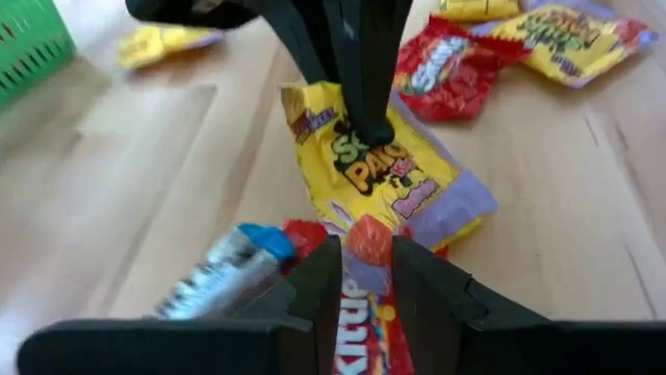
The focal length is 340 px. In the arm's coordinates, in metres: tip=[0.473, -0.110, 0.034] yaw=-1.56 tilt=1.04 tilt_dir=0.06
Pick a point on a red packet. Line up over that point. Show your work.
Red packet: pixel (366, 245)
Where the gripper would land: (367, 249)
Gap right in the picture ≈ 0.000 m
Gap up in the picture ≈ 0.001 m
Picture right, in the arm's axes = (cos(yaw), sin(yaw)) = (cos(-1.56), sin(-1.56)) = (0.011, -1.000)
Picture up, in the arm's axes = (-sin(yaw), cos(yaw)) = (1.000, 0.011)
Move = gap right × picture right + gap up × picture up = 0.000 × (0.011, -1.000) + 0.001 × (1.000, 0.011) = (0.001, 0.000) m
Target = tip + move = (0.473, -0.110) + (0.001, 0.000) = (0.474, -0.110) m
Distance to move = √(0.001² + 0.000²) = 0.001 m
Lined up already (within 0.02 m)? 0.001 < 0.02, so yes
